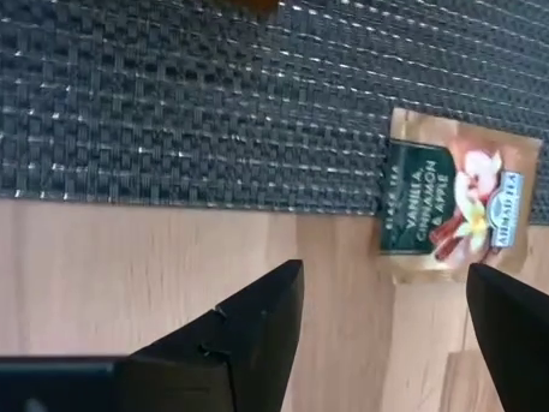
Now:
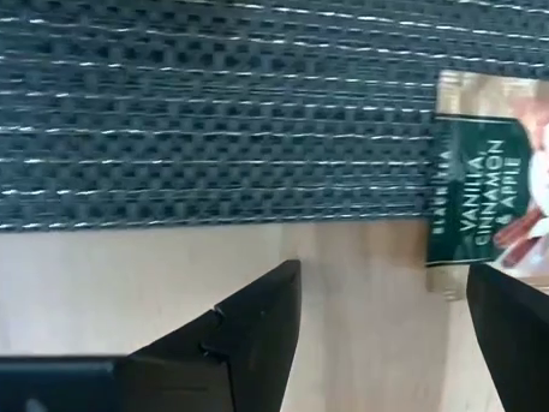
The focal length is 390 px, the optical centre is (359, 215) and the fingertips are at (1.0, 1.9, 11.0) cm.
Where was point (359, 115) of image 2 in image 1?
[335, 134]
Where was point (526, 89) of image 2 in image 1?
[452, 127]
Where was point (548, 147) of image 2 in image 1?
[467, 169]
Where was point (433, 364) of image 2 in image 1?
[381, 342]
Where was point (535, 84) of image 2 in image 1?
[457, 124]
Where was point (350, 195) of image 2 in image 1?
[324, 194]
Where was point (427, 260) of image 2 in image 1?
[380, 249]
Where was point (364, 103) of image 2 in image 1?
[339, 126]
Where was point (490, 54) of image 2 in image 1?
[427, 100]
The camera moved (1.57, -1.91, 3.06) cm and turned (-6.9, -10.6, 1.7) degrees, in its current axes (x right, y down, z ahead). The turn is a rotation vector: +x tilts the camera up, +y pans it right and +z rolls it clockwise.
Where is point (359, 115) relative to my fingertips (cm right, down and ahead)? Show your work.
In image 1: (335, 134)
Lens distortion: small
Without the rotation = (335, 134) rotated by (6.9, 10.6, -1.7) degrees = (405, 82)
Parallax in x = 405 − 359 = 46 px
Pixels from centre = 405 − 359 = 46 px
Depth = (focal length × move right − pixels from centre × move ahead) / parallax = (390 × 1.57 − 46 × 3.06) / 46 = (612.3 − 140.76) / 46 = 471.54 / 46 = 10.3 cm
Right of the camera = (x − centre x) × depth / focal length = (359 − 359) × 10.3 / 390 = 0.0 cm
Down from the camera = (y − centre y) × depth / focal length = (115 − 215) × 10.3 / 390 = -2.6 cm
Offset = (right, down, depth) − fingertips = (0.0, -2.6, 10.3) − (1.0, 1.9, 11.0) = (-1.0, -4.5, -0.7) cm
Would the fingertips close on that exact spot? no
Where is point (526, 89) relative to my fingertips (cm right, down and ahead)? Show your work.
In image 1: (452, 127)
Lens distortion: small
Without the rotation = (452, 127) rotated by (6.9, 10.6, -1.7) degrees = (534, 64)
Parallax in y = 64 − 89 = -25 px
Pixels from centre = 64 − 215 = -151 px
Depth = (focal length × move down − pixels from centre × move ahead) / parallax = (390 × (-1.91) − (-151) × 3.06) / (-25) = (-744.9 − (-462.06)) / (-25) = -282.84 / (-25) = 11.3 cm
Right of the camera = (x − centre x) × depth / focal length = (526 − 359) × 11.3 / 390 = 4.8 cm
Down from the camera = (y − centre y) × depth / focal length = (89 − 215) × 11.3 / 390 = -3.7 cm
Offset = (right, down, depth) − fingertips = (4.8, -3.7, 11.3) − (1.0, 1.9, 11.0) = (3.8, -5.6, 0.3) cm
Would the fingertips close on that exact spot? no
